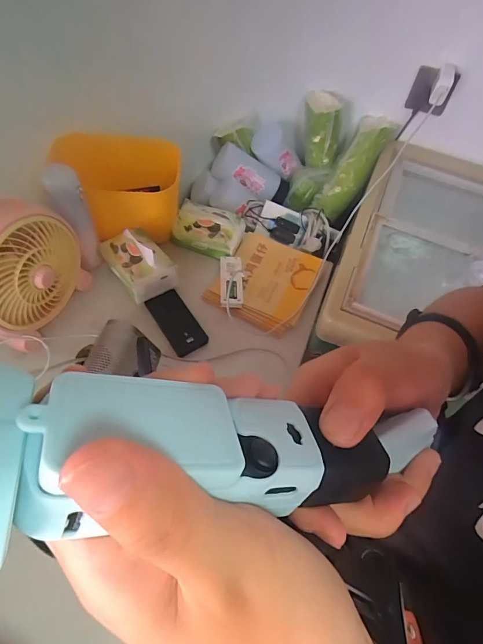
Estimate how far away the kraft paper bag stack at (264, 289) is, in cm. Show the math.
Edge pixels: (217, 277), (298, 319)
Physical size ~ 19.2 cm
Size in the image = sqrt((298 - 217)**2 + (319 - 277)**2) = 91 px
Focal length ~ 370 px
Depth = focal length * physical size / size in the image = 370 * 19.2 / 91 = 78.1 cm
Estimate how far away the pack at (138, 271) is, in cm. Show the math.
Edge pixels: (118, 235), (163, 293)
Physical size ~ 14.6 cm
Size in the image = sqrt((163 - 118)**2 + (293 - 235)**2) = 73 px
Depth = focal length * physical size / size in the image = 370 * 14.6 / 73 = 74.0 cm
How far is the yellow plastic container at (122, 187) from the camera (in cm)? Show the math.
Edge pixels: (47, 161), (181, 161)
Physical size ~ 28.4 cm
Size in the image = 181 - 47 = 134 px
Depth = focal length * physical size / size in the image = 370 * 28.4 / 134 = 78.4 cm
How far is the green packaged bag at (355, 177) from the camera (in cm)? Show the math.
Edge pixels: (384, 118), (325, 217)
Physical size ~ 28.3 cm
Size in the image = sqrt((384 - 325)**2 + (217 - 118)**2) = 115 px
Depth = focal length * physical size / size in the image = 370 * 28.3 / 115 = 91.1 cm
